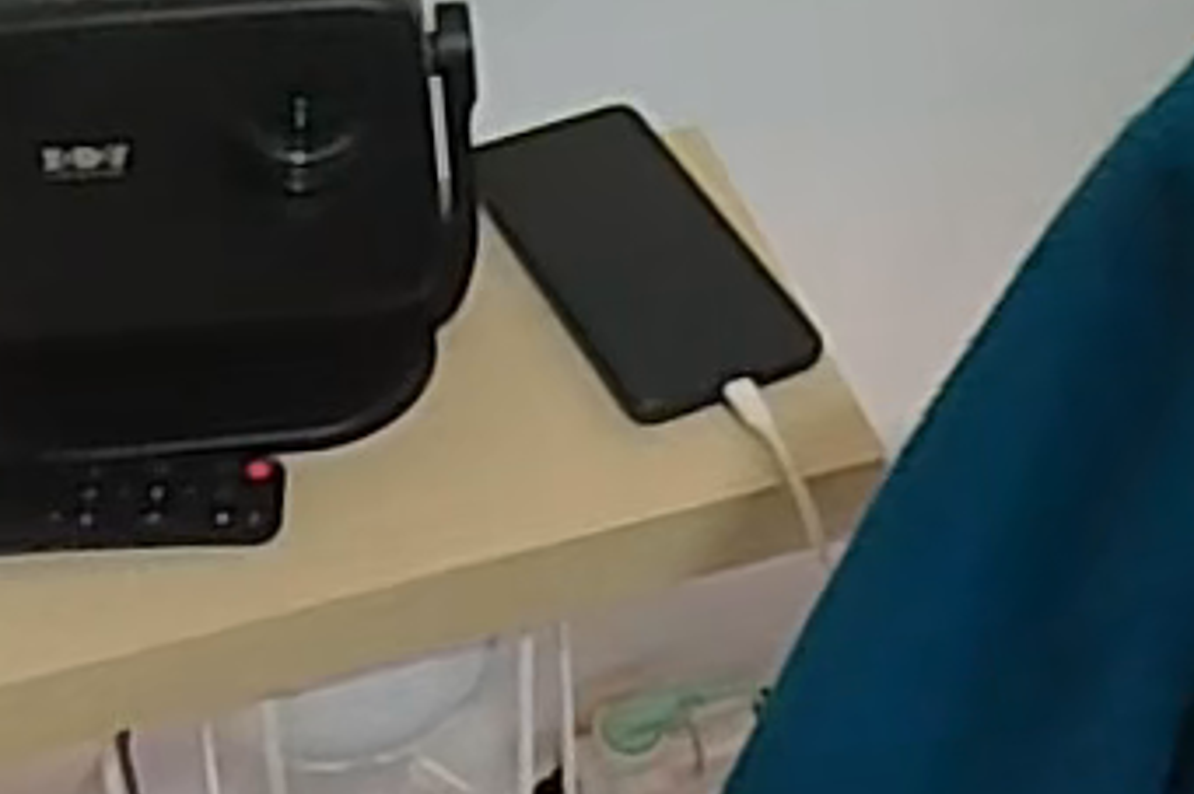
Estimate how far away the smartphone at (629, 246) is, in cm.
75.0
